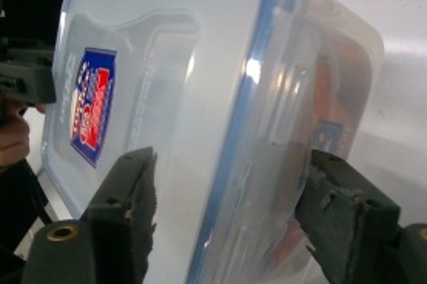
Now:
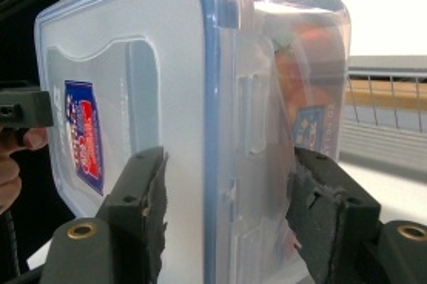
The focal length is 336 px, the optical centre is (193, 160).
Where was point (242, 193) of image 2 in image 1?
moved
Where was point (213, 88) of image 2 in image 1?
moved
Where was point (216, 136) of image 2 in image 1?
moved
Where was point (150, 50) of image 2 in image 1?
moved
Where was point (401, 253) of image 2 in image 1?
on the gripper
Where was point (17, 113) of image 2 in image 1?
moved
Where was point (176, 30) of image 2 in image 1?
moved
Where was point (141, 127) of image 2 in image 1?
moved
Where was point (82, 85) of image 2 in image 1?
moved
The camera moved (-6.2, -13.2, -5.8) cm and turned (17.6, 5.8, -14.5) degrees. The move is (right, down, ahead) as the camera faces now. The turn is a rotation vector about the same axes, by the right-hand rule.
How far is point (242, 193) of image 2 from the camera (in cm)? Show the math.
In image 1: it moved, so can't triangulate
Depth by eye: about 8.8 cm
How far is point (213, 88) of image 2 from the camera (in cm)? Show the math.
In image 1: it moved, so can't triangulate
Depth by eye: about 7.8 cm
